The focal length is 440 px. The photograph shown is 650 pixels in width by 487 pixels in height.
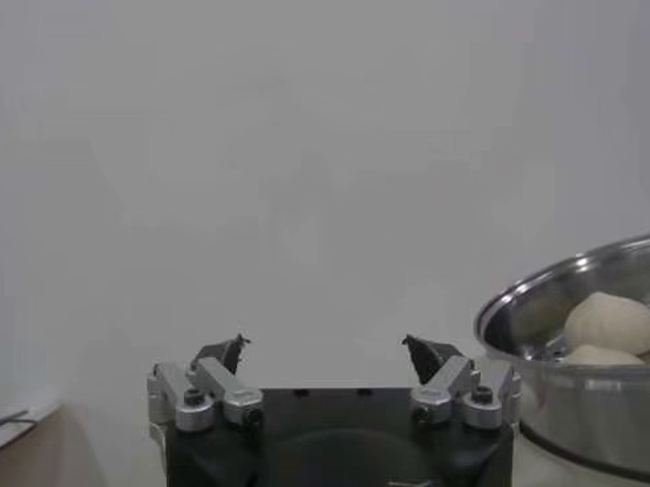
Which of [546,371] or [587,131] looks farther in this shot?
[587,131]

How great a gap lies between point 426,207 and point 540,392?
38.9 centimetres

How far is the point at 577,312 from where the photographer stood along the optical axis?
425 mm

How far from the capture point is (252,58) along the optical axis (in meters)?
0.65

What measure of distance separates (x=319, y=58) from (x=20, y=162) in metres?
0.49

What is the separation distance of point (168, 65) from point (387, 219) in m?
0.40

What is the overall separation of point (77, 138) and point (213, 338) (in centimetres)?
37.7

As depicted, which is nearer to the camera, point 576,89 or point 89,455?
point 576,89

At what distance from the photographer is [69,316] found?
2.222 ft

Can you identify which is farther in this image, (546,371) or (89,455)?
(89,455)

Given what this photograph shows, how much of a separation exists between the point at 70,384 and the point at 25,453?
0.475 ft

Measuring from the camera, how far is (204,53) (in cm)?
64.4

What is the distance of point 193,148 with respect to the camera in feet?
2.15

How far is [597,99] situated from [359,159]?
350 millimetres

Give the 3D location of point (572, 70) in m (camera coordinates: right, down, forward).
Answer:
(0.354, -0.248, 0.640)

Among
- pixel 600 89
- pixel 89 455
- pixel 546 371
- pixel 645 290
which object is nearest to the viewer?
pixel 546 371

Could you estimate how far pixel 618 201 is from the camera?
0.65 metres

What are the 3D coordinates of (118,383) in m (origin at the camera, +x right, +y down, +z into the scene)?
(-0.337, 0.227, 0.689)

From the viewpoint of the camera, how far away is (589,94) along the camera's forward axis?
0.64 meters

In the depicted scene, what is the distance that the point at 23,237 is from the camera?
0.66 m

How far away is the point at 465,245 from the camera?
667 millimetres

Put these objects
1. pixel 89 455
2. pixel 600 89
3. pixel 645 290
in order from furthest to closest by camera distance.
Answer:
pixel 89 455 > pixel 600 89 > pixel 645 290

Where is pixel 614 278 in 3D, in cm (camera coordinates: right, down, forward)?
(29.5, 3.6, 45.6)
